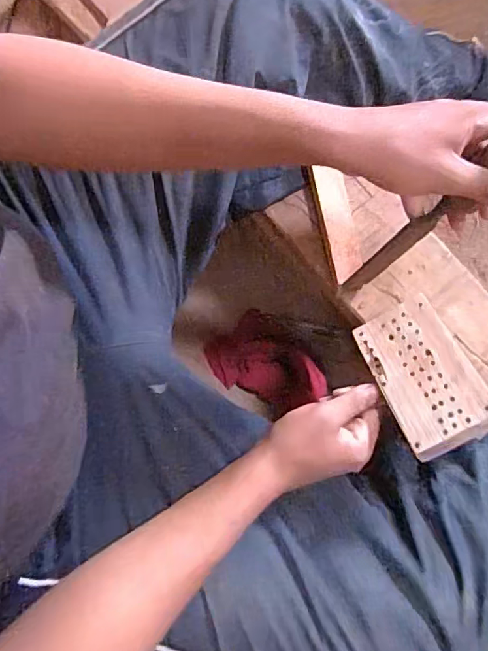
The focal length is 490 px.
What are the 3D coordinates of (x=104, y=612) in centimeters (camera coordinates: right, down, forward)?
(-9.6, 19.8, 37.5)

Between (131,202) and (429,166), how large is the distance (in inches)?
10.11

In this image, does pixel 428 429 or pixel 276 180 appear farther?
pixel 276 180

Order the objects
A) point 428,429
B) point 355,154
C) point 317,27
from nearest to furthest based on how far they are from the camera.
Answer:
point 355,154
point 428,429
point 317,27

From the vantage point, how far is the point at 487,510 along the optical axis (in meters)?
0.507

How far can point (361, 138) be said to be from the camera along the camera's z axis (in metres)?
0.298

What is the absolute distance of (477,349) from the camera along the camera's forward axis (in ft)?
1.564

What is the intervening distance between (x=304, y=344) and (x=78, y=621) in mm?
440

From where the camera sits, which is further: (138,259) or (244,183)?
(244,183)

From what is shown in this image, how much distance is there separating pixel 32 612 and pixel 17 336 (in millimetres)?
205

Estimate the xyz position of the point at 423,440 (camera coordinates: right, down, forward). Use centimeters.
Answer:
(14.3, 9.0, 39.6)

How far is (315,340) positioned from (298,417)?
1.025 feet

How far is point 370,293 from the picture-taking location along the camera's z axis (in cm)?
49.5

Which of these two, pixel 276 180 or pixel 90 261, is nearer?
pixel 90 261

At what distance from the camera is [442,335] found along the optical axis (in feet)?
1.390

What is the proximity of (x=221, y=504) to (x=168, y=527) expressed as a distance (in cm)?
4.4

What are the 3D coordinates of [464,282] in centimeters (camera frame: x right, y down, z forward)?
(22.6, -4.5, 49.0)

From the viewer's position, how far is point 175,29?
421 millimetres

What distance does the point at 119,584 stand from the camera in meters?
0.382

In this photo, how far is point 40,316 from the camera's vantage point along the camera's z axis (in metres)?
0.337

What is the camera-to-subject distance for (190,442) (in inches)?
18.16

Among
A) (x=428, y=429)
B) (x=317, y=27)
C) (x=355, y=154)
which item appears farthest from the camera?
(x=317, y=27)

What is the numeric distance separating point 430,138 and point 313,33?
22.4cm
